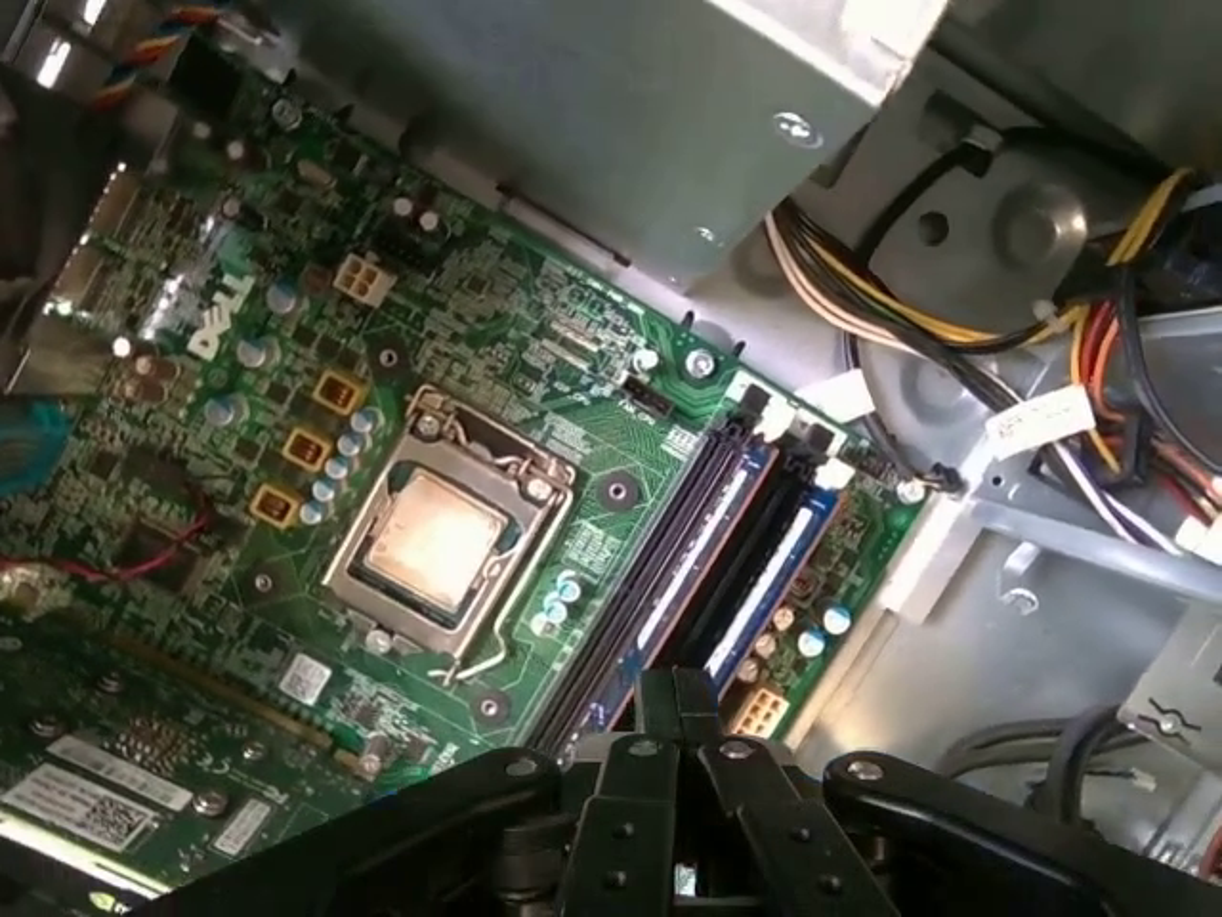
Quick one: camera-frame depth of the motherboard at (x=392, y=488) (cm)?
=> Roughly 21.3 cm.
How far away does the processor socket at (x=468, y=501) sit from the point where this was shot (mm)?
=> The camera is 213 mm from the processor socket at (x=468, y=501).
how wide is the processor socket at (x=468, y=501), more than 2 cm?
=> yes
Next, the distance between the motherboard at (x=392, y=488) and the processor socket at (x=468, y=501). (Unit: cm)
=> Around 2.2 cm.
